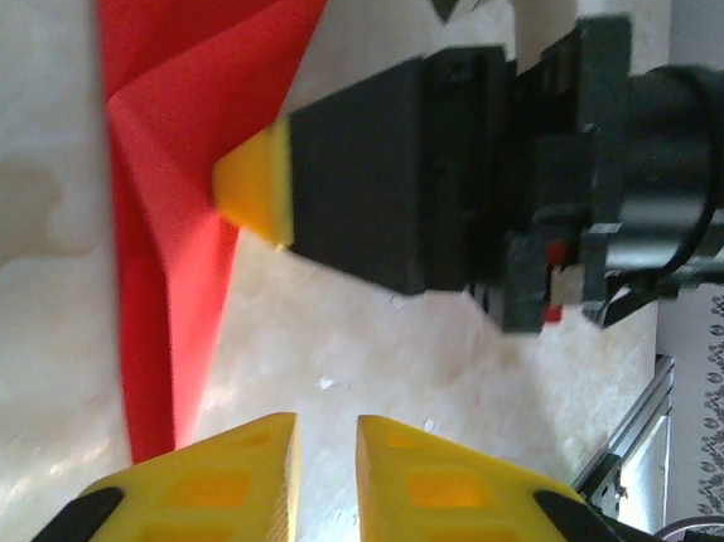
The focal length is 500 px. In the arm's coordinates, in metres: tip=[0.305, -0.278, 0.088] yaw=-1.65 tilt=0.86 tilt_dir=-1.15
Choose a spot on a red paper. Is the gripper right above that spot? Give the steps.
Red paper: pixel (204, 29)
Going straight down, the gripper lands at: (154, 360)
Offset right in the picture: about 0.016 m
Offset up in the picture: about 0.097 m
Picture right, in the arm's axes = (cos(yaw), sin(yaw)) = (cos(-1.65), sin(-1.65)) = (-0.079, -0.997)
Picture up, in the arm's axes = (-sin(yaw), cos(yaw)) = (0.997, -0.079)
Move = offset right * picture right + offset up * picture up = 0.016 * (-0.079, -0.997) + 0.097 * (0.997, -0.079) = (0.095, -0.024) m
Target = tip + move = (0.305, -0.278) + (0.095, -0.024) = (0.400, -0.302) m
Distance to move = sqrt(0.095^2 + (-0.024)^2) = 0.098 m
Lined up (within 0.02 m)? 0.098 >= 0.02, so no
